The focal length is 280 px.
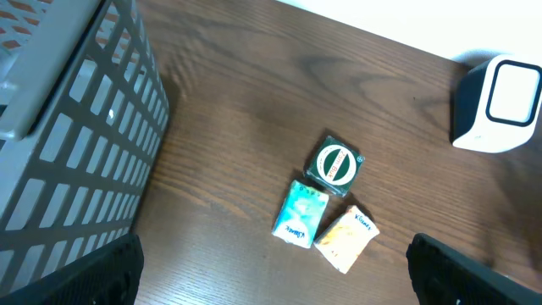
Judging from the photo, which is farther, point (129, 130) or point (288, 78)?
point (288, 78)

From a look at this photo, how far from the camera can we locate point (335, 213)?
15.31 inches

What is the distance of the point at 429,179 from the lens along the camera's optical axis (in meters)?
0.416

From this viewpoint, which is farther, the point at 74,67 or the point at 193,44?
the point at 193,44

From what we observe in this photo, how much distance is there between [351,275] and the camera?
1.221ft

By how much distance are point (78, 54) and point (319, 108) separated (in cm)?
33.5

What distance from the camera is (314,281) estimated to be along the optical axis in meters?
0.365

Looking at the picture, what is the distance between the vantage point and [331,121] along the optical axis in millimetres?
420

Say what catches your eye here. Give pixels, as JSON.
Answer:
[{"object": "mesh basket", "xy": [75, 153]}]

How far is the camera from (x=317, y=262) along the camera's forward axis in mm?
371

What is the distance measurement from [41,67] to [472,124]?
461 millimetres

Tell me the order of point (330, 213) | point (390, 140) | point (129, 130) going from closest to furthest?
1. point (129, 130)
2. point (330, 213)
3. point (390, 140)

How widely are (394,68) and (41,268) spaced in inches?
19.48

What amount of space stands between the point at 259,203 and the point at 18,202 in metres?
0.272

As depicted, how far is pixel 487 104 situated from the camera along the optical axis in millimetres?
371

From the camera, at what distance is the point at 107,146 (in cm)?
21.4

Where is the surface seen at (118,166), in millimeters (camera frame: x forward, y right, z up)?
(247, -140, -12)

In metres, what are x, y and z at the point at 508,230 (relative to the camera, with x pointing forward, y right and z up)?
(0.410, 0.355, -0.118)
